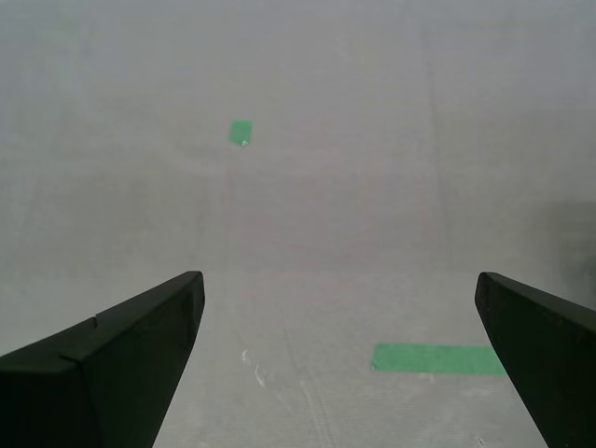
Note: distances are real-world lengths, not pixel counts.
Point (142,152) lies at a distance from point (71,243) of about 9.4 centimetres.
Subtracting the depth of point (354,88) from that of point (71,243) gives -5.3 centimetres.
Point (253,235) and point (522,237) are 21.3 centimetres apart.
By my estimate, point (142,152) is 32.2 centimetres from the camera.
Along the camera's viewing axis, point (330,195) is 30.1 centimetres out.
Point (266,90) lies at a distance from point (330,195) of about 12.5 centimetres.
